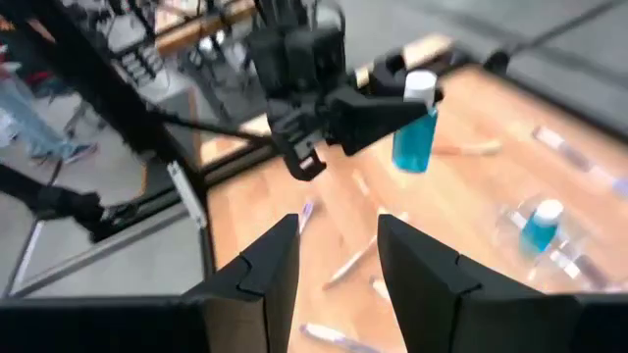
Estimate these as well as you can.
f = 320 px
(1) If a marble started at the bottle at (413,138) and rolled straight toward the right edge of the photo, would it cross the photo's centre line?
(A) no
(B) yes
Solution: A
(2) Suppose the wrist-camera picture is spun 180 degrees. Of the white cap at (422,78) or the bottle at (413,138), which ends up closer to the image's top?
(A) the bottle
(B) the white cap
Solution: A
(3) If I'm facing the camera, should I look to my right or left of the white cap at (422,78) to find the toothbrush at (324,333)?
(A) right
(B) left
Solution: A
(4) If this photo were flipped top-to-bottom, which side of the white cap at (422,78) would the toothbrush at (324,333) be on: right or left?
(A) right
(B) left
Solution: B
